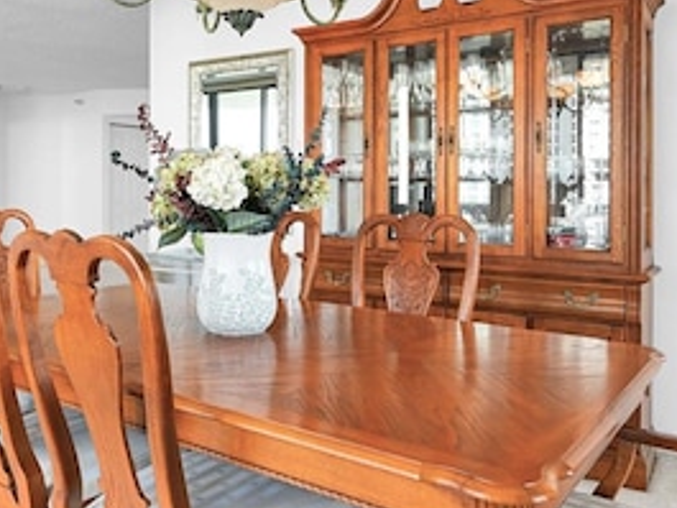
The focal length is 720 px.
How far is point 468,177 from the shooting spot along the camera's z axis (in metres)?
3.19

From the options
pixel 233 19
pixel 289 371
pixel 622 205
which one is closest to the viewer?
pixel 289 371

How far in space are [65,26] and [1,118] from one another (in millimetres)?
4244

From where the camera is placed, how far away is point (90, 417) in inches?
47.2

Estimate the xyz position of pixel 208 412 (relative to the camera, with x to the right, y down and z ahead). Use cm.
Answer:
(-23, 26, 122)

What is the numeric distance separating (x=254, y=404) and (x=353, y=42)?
2461mm

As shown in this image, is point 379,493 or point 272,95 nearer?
point 379,493

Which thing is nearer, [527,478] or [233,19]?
[527,478]

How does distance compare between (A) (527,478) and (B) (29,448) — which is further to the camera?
(B) (29,448)

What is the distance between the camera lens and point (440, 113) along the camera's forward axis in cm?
318

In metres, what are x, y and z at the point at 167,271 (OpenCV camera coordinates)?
(-1.14, 0.11, 4.61)

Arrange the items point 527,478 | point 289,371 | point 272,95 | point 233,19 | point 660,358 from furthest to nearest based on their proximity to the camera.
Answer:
point 272,95 > point 233,19 > point 660,358 > point 289,371 > point 527,478

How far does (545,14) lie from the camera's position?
2.93 m

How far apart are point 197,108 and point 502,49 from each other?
2.09 metres

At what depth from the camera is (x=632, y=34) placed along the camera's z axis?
2786 mm

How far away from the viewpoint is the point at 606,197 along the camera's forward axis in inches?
115

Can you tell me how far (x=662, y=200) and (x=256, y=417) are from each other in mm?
2591

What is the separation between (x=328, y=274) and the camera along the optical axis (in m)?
3.48

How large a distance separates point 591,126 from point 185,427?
2.26 m

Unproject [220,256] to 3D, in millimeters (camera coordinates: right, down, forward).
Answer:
(-292, 3, 1714)

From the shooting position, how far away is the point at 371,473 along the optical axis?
3.55ft

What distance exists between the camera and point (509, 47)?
9.96ft

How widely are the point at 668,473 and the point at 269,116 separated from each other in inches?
102
